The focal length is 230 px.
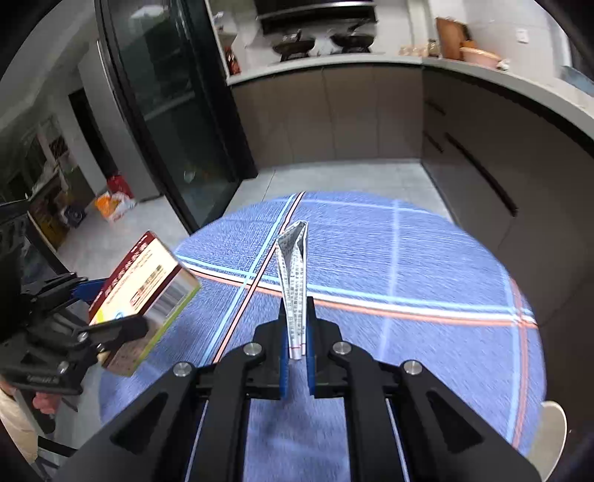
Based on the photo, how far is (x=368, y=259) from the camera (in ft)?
0.88

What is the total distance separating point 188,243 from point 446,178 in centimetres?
125.7

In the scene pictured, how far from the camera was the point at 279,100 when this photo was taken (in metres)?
1.27

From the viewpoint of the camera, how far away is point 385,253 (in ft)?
0.88

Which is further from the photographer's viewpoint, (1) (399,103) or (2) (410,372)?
(1) (399,103)

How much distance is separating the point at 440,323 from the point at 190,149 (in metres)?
1.36

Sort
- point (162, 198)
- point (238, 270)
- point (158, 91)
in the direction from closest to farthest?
point (238, 270) < point (158, 91) < point (162, 198)

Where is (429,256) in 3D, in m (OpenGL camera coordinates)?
(0.160, -0.012, -0.249)

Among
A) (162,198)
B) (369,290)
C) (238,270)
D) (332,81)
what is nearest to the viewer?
(369,290)

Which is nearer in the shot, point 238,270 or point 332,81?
point 238,270

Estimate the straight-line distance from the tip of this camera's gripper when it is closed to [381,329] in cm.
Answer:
12.0

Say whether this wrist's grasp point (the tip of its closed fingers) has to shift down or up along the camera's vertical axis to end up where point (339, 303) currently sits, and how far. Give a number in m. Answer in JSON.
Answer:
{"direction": "down", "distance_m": 0.024}

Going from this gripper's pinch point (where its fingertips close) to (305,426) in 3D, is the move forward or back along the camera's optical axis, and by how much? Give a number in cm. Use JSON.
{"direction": "forward", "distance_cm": 2.5}

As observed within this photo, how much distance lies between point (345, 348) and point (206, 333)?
211 mm

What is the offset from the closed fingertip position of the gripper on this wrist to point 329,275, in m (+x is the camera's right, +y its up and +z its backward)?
(0.035, 0.003, -0.135)

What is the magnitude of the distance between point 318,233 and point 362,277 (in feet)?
0.31

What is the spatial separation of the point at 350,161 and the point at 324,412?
1610mm

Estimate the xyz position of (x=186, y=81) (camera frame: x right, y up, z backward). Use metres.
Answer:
(-0.683, 1.008, -1.002)

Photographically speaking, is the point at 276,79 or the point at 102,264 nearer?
the point at 276,79

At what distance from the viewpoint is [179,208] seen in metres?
1.06

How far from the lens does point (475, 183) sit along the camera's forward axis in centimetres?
72.5

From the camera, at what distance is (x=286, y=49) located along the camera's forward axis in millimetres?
1131

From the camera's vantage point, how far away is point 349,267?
0.874ft

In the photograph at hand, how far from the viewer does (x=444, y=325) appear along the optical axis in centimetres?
18.8

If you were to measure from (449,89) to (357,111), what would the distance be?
0.64 meters

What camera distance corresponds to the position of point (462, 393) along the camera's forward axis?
0.14 metres

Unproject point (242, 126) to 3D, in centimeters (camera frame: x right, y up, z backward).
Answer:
(-40.3, 85.2, -143.9)
